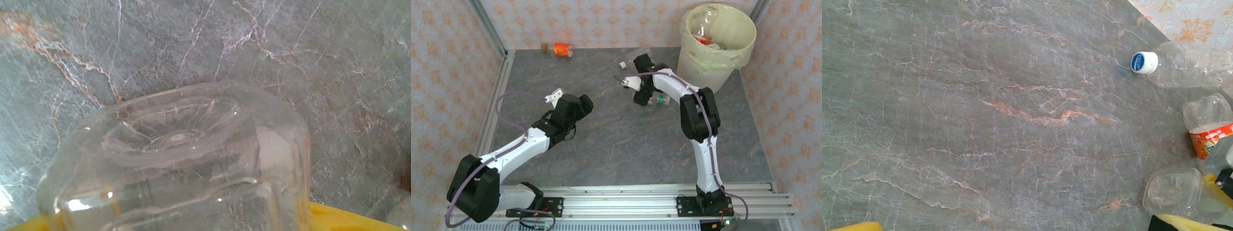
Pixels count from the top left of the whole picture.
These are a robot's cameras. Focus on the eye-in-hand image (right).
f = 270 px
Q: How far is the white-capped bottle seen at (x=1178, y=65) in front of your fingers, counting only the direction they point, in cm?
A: 30.5 centimetres
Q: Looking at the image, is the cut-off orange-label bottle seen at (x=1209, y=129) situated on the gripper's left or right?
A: right
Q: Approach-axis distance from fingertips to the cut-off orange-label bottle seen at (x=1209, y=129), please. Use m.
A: 0.273 metres
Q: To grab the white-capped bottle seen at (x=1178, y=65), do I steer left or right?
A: right
